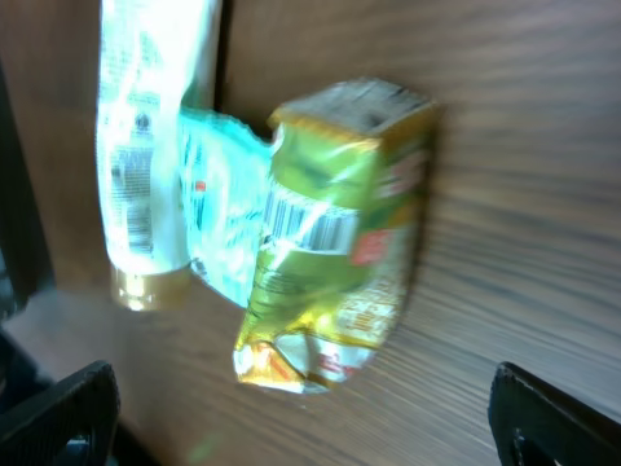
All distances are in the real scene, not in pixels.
line length the point at 610,240 to the point at 421,86: 8.3 cm
camera depth of the point at 610,240: 13.6 cm
the point at 421,86 distance from viewpoint: 15.8 cm
measured depth of the point at 131,181: 21.4 cm
measured depth of the point at 289,139: 12.8 cm
the point at 273,155 z distance from camera: 13.5 cm
closest to lens, the point at 527,31 or the point at 164,354: the point at 527,31
distance from the point at 527,31 to the point at 273,155: 8.9 cm
